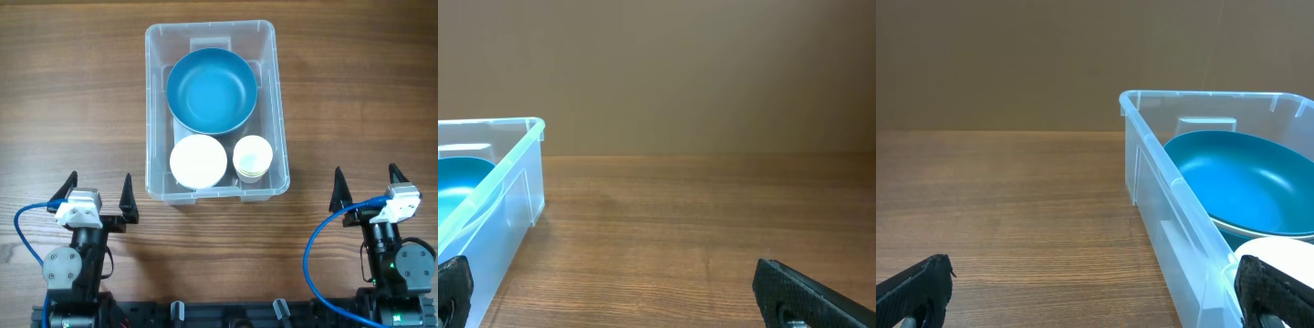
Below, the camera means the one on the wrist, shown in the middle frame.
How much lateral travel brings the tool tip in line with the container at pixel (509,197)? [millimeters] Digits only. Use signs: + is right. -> -125
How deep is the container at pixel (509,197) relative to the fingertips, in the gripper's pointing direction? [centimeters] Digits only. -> 21.1
